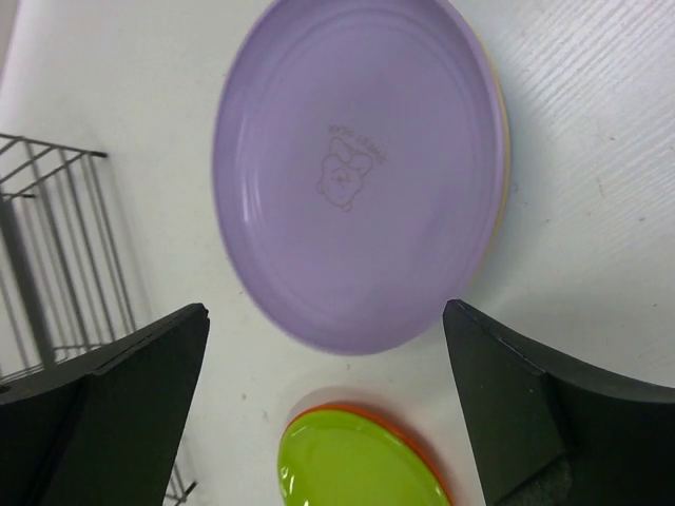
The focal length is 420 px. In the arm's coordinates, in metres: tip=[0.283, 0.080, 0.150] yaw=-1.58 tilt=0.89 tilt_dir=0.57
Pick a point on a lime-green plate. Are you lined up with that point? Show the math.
Lime-green plate: at (353, 464)
Where the gripper would land if lowered straight down: (432, 265)
Gap right in the picture ~ -0.061 m
Gap up in the picture ~ -0.155 m
Picture right, in the arm's axes = (cos(yaw), sin(yaw)) = (cos(-1.58), sin(-1.58)) = (-0.009, -1.000)
Picture up, in the arm's axes = (-sin(yaw), cos(yaw)) = (1.000, -0.009)
Move = gap right * picture right + gap up * picture up = -0.061 * (-0.009, -1.000) + (-0.155) * (1.000, -0.009) = (-0.154, 0.062) m
New position = tip + move = (0.283, 0.080) + (-0.154, 0.062) = (0.129, 0.142) m
Length of the move = sqrt((-0.154)**2 + 0.062**2) = 0.166 m
Lined up (within 0.02 m)? 0.166 >= 0.02, so no
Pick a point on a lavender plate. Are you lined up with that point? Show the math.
Lavender plate: at (359, 169)
Where the gripper would land if lowered straight down: (432, 265)
Gap right in the picture ~ -0.052 m
Gap up in the picture ~ 0.055 m
Picture right, in the arm's axes = (cos(yaw), sin(yaw)) = (cos(-1.58), sin(-1.58)) = (-0.009, -1.000)
Picture up, in the arm's axes = (-sin(yaw), cos(yaw)) = (1.000, -0.009)
Move = gap right * picture right + gap up * picture up = -0.052 * (-0.009, -1.000) + 0.055 * (1.000, -0.009) = (0.055, 0.052) m
New position = tip + move = (0.283, 0.080) + (0.055, 0.052) = (0.338, 0.132) m
Length of the move = sqrt(0.055**2 + 0.052**2) = 0.076 m
Lined up (within 0.02 m)? 0.076 >= 0.02, so no
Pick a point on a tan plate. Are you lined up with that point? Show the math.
Tan plate: at (506, 137)
Where the gripper would land if lowered straight down: (432, 265)
Gap right in the picture ~ 0.037 m
Gap up in the picture ~ 0.065 m
Picture right, in the arm's axes = (cos(yaw), sin(yaw)) = (cos(-1.58), sin(-1.58)) = (-0.009, -1.000)
Picture up, in the arm's axes = (-sin(yaw), cos(yaw)) = (1.000, -0.009)
Move = gap right * picture right + gap up * picture up = 0.037 * (-0.009, -1.000) + 0.065 * (1.000, -0.009) = (0.065, -0.038) m
New position = tip + move = (0.283, 0.080) + (0.065, -0.038) = (0.348, 0.042) m
Length of the move = sqrt(0.065**2 + (-0.038)**2) = 0.075 m
Lined up (within 0.02 m)? 0.075 >= 0.02, so no
